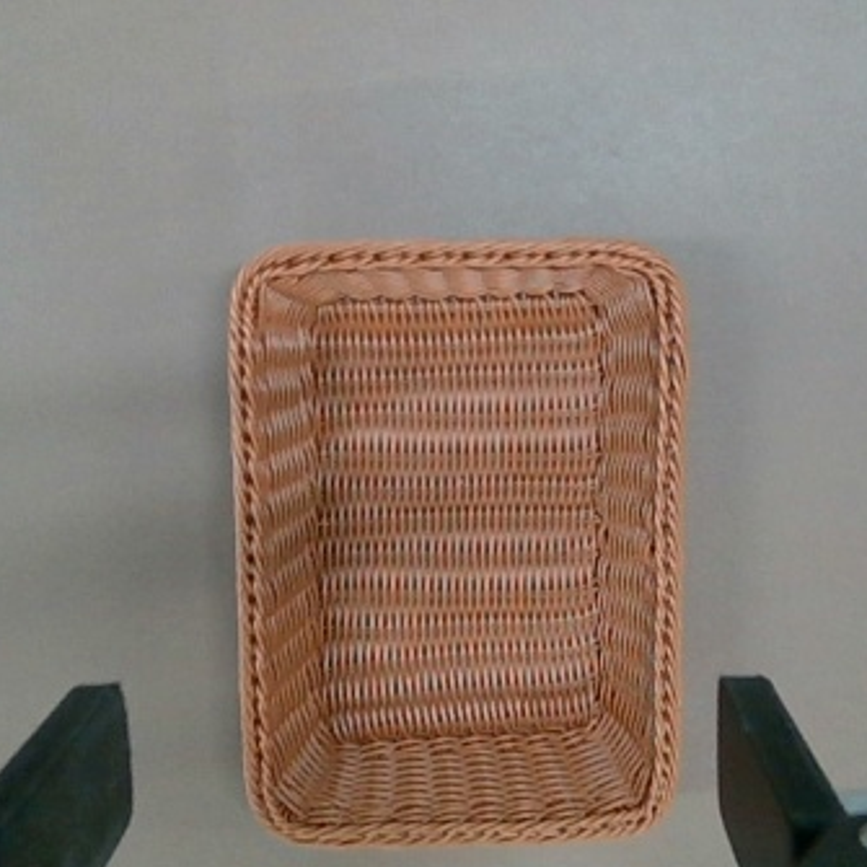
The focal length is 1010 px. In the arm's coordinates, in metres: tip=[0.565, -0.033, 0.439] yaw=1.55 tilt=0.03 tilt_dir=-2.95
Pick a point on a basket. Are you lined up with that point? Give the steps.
Basket: pixel (459, 412)
Where the gripper would land: (469, 372)
Error right in the picture: about -0.006 m
Error up in the picture: about -0.024 m
Picture right, in the arm's axes = (cos(yaw), sin(yaw)) = (cos(1.55), sin(1.55)) = (0.021, 1.000)
Picture up, in the arm's axes = (-sin(yaw), cos(yaw)) = (-1.000, 0.021)
Move = error right * picture right + error up * picture up = -0.006 * (0.021, 1.000) + (-0.024) * (-1.000, 0.021) = (0.024, -0.007) m
New position = tip + move = (0.565, -0.033) + (0.024, -0.007) = (0.589, -0.040) m
Length of the move = sqrt(0.024^2 + (-0.007)^2) = 0.025 m
Lined up (within 0.02 m)? 0.025 >= 0.02, so no
